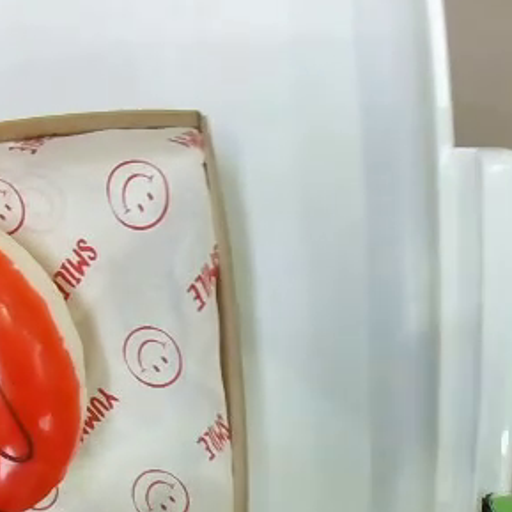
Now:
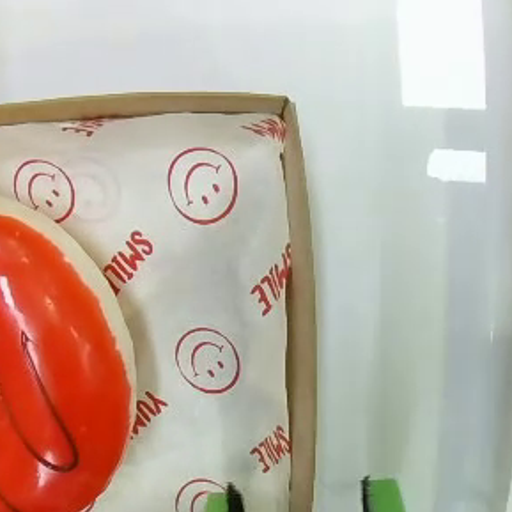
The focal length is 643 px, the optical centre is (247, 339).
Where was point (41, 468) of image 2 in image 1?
[1, 460]
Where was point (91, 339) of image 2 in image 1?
[41, 339]
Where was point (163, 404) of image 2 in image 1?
[115, 400]
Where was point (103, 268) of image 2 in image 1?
[53, 274]
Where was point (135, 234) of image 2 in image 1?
[80, 242]
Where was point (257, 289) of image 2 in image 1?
[192, 288]
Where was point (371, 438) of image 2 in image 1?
[307, 424]
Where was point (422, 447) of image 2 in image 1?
[356, 430]
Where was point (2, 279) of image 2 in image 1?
out of view
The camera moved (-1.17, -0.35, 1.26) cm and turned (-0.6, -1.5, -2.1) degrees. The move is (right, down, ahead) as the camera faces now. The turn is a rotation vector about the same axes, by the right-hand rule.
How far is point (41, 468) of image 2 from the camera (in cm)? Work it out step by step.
Match in image 1: (1, 460)
Lens distortion: too large to triangulate
Estimated depth: about 14.3 cm
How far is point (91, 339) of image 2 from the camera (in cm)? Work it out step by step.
Match in image 1: (41, 339)
Lens distortion: too large to triangulate
Estimated depth: about 13.9 cm
